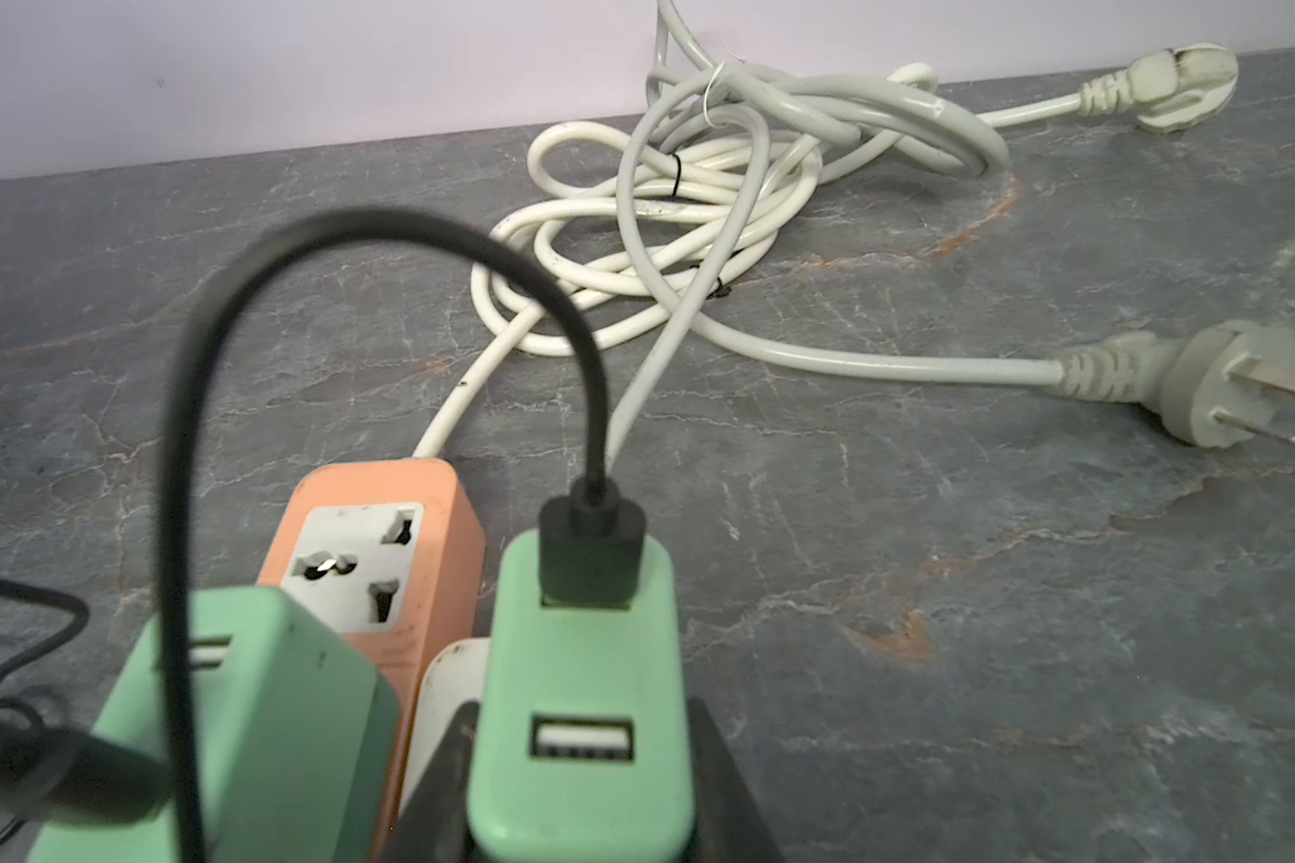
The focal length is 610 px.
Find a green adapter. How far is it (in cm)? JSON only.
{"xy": [582, 621], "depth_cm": 8.2}
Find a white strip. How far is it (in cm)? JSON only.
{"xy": [452, 667], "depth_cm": 12.9}
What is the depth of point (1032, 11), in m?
0.339
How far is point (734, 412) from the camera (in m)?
0.209
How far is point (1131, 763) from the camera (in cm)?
13.0
